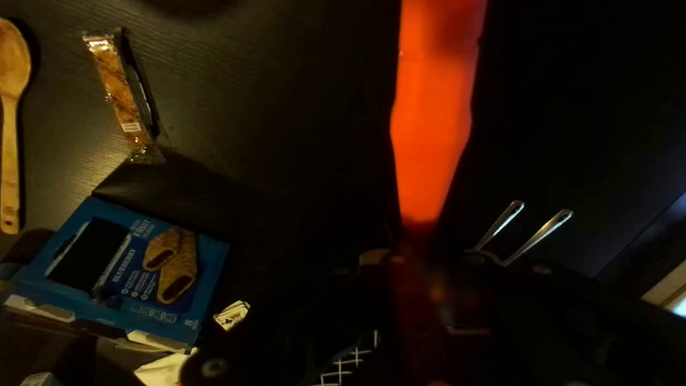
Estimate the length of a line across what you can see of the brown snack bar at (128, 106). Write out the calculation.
Physical size ≈ 15.2 cm
Opposite edges: (100, 34), (150, 163)
Size in pixels = sqrt((150 - 100)^2 + (163 - 34)^2) = 138 px
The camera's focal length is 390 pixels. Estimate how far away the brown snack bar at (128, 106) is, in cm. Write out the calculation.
Depth = focal length * physical size / size in pixels = 390 * 15.2 / 138 = 43.0 cm
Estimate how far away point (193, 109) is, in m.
0.48
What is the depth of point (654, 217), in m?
0.58
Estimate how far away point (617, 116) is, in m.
0.49
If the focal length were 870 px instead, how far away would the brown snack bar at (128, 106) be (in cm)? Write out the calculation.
Depth = focal length * physical size / size in pixels = 870 * 15.2 / 138 = 95.8 cm
